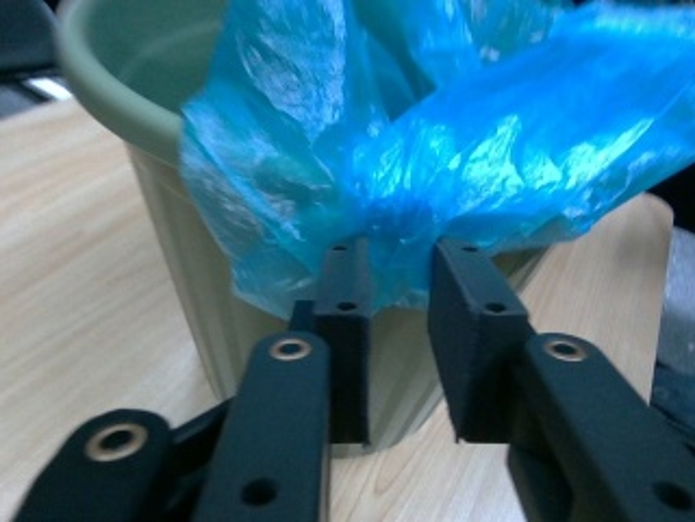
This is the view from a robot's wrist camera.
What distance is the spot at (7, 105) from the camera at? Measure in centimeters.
155.3 cm.

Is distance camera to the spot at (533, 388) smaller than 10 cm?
Yes.

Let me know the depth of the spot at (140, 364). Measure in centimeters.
28.8 cm.

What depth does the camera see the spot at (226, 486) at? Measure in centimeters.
4.8 cm.

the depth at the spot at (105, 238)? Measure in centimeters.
36.1 cm.

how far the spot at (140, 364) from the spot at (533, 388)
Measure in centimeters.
27.2 cm.

